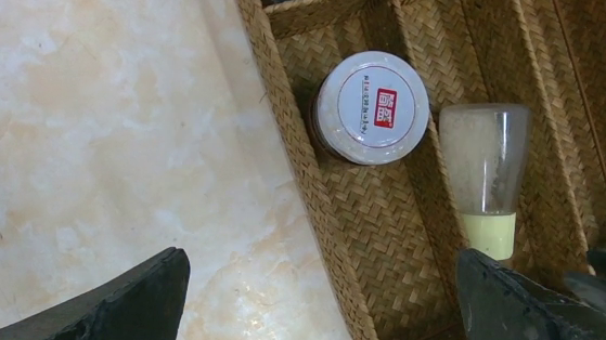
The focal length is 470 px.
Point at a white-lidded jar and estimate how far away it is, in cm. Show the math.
Position in the image: (368, 118)
Opposite edges: (330, 152), (413, 69)
Span in pixels = sqrt((413 - 330)^2 + (152 - 69)^2) = 117 px
Actual span: about 6.5 cm
Depth = focal length * actual span / span in pixels = 470 * 6.5 / 117 = 26.1 cm
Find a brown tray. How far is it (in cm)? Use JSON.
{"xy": [502, 21], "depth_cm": 33.1}
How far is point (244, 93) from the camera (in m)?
0.335
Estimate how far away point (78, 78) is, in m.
0.311
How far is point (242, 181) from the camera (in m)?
0.336
